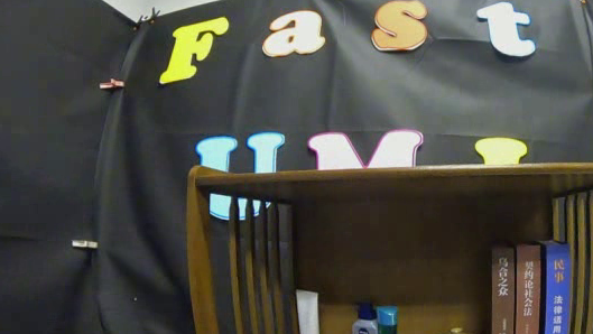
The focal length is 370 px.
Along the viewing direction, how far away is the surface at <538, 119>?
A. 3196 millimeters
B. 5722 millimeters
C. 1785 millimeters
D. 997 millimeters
D
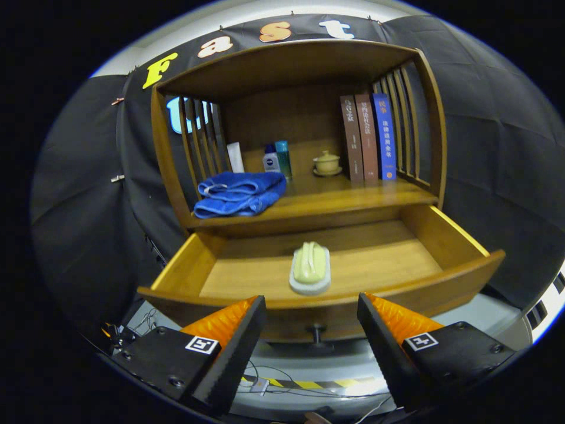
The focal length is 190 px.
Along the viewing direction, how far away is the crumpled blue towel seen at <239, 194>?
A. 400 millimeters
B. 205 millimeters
A
